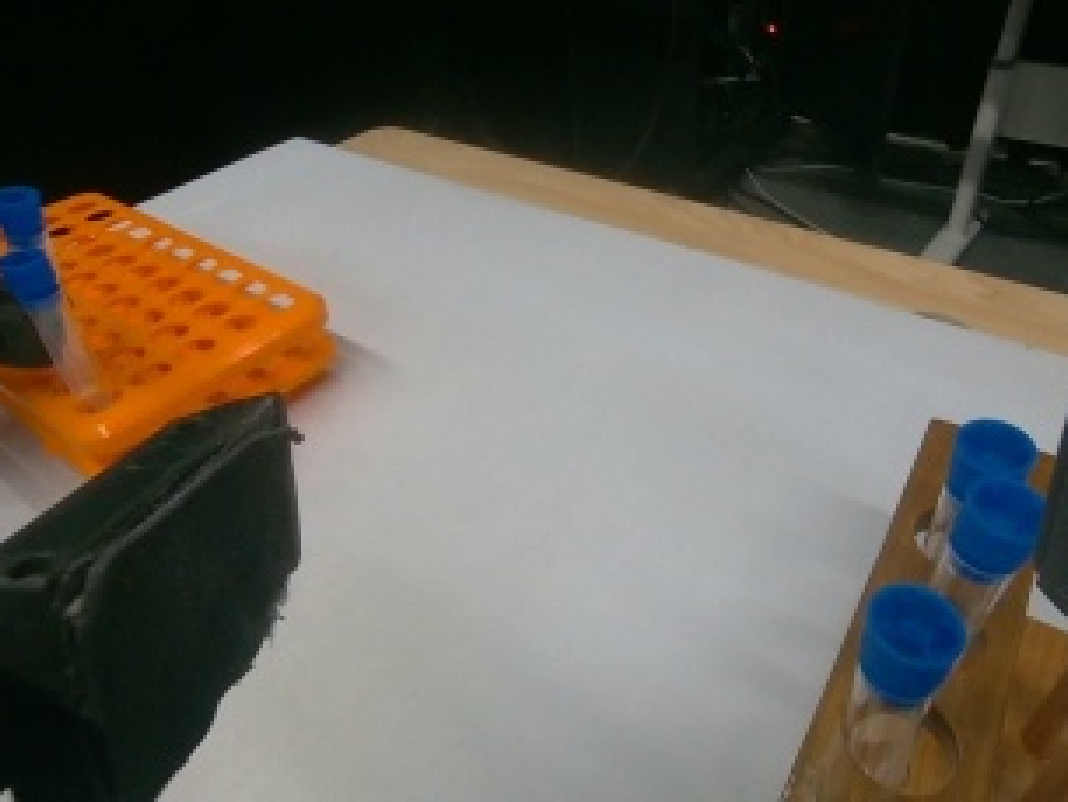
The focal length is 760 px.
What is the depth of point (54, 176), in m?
1.02
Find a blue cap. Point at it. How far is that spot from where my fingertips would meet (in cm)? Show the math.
Where the fingertips would meet: pixel (646, 425), depth ≈ 11.2 cm
Blue cap: pixel (915, 625), depth ≈ 13.2 cm
Forward = object depth − fingertip depth = 13.2 − 11.2 = 2.0 cm
Right of the fingertips ≈ 4.9 cm
Down from the fingertips ≈ 3.6 cm
Straight-line distance = √(forward² + right² + down²) = √(2.0² + 4.9² + 3.6²) = 6.4 cm
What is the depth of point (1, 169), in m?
0.96
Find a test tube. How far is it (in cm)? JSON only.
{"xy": [29, 278], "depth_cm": 27.1}
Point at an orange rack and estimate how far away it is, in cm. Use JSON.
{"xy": [204, 334], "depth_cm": 35.2}
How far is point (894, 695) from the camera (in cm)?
13.3
